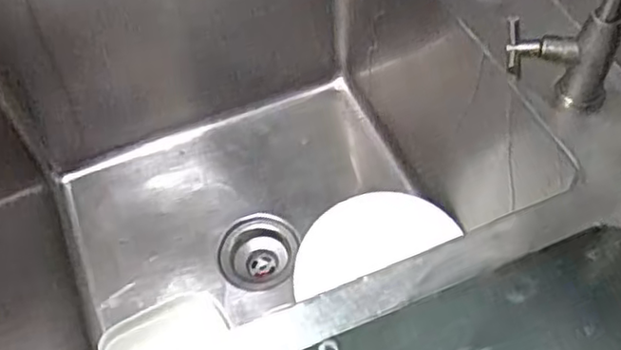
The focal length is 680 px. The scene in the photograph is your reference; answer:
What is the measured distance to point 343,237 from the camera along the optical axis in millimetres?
898

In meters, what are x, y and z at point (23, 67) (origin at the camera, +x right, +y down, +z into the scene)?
(-0.379, -0.142, 0.896)

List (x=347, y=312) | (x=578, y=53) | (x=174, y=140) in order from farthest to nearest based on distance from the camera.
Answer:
(x=174, y=140)
(x=578, y=53)
(x=347, y=312)

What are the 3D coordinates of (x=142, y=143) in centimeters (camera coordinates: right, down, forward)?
(-25.1, -4.8, 101.9)

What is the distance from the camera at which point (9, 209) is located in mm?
996

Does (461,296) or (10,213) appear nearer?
(461,296)

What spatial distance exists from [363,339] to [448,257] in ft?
0.303

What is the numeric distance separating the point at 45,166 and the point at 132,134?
0.458 feet

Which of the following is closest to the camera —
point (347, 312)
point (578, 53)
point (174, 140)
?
point (347, 312)

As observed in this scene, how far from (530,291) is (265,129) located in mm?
601

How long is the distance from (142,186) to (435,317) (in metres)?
0.607

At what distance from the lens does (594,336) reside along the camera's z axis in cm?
50.7

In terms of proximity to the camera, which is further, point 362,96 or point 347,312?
point 362,96

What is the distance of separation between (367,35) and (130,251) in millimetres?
453

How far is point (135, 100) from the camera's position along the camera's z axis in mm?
1019

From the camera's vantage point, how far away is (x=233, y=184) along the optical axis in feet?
3.286

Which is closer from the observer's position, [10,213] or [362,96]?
[10,213]

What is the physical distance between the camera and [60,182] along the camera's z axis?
0.993m

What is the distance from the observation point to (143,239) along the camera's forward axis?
965 mm

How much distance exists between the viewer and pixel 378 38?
944 millimetres

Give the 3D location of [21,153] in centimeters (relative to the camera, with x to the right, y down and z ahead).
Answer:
(-43.1, -3.2, 101.2)

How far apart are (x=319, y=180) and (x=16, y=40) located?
441mm

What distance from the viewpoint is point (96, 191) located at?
3.316 feet
